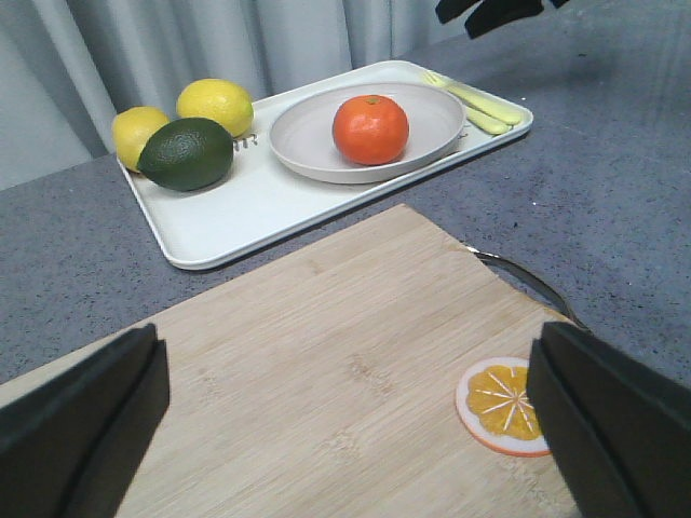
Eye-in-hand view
<question>Checking: how far is the point at column 289, row 311 from my camera right now? Answer in a sentence.</question>
<answer>The point at column 289, row 311 lies at roughly 348 millimeters from the camera.</answer>
<question>From where this photo was taken, how far away is the point at column 363, row 468? Answer in a sentence.</question>
<answer>The distance from the camera to the point at column 363, row 468 comes out to 258 millimeters.</answer>
<question>Find the depth of the point at column 256, row 344. Answer in a sentence.</question>
<answer>From the lens, the point at column 256, row 344 is about 328 millimeters away.</answer>
<question>How long would a straight line from the point at column 113, row 220 to the point at column 245, row 375 be? Reply in plain English.</question>
<answer>Straight-line distance, the point at column 113, row 220 to the point at column 245, row 375: 254 millimeters.</answer>
<question>Is the point at column 113, row 220 nearer the camera than the point at column 232, row 371, or is it the reverse? Answer in a sentence.</question>
<answer>Of the point at column 113, row 220 and the point at column 232, row 371, the one in front from the camera's view is the point at column 232, row 371.</answer>
